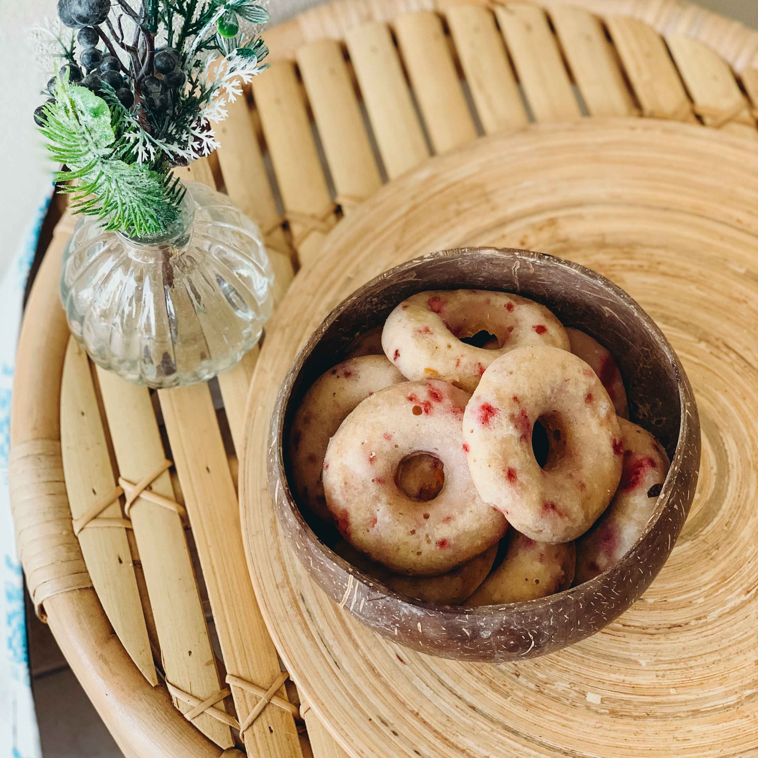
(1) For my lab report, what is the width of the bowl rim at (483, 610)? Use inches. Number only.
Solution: 5.3
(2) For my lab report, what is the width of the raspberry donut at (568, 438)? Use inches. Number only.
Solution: 2.4
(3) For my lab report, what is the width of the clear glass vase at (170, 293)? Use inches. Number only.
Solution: 2.9
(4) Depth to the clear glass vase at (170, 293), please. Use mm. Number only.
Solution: 437
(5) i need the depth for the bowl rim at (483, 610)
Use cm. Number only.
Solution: 34.3
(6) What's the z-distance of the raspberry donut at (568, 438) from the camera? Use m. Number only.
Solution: 0.373
